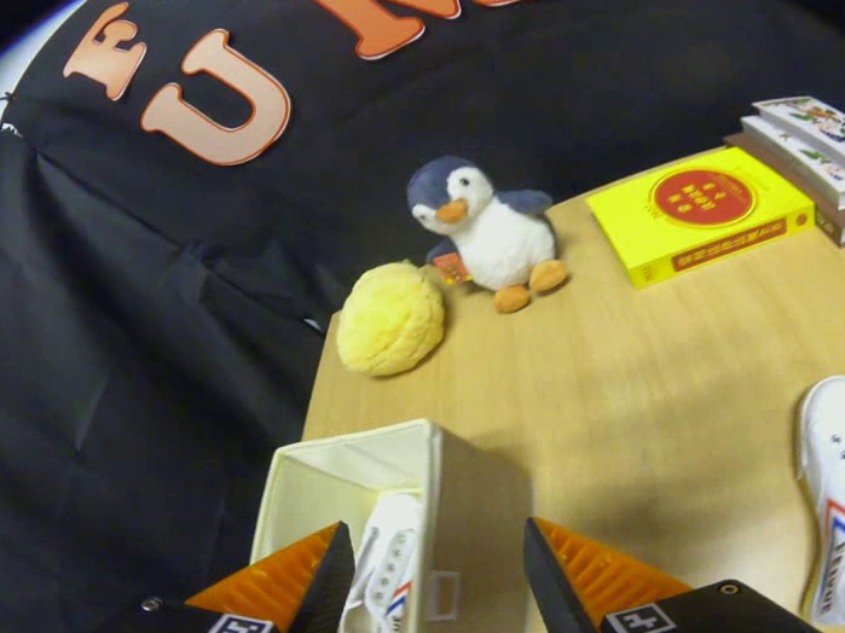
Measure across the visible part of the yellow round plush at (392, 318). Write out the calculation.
Real size ≈ 13.0 cm
Edges: (341, 318), (444, 318)
Apparent size = 444 - 341 = 103 px
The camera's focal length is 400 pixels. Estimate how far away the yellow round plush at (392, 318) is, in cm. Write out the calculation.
Depth = focal length · real size / apparent size = 400 · 13.0 / 103 = 50.5 cm
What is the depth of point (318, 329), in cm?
101.4
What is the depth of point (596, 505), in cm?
30.1
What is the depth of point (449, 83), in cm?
44.8
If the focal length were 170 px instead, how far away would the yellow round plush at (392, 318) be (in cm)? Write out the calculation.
Depth = focal length · real size / apparent size = 170 · 13.0 / 103 = 21.5 cm
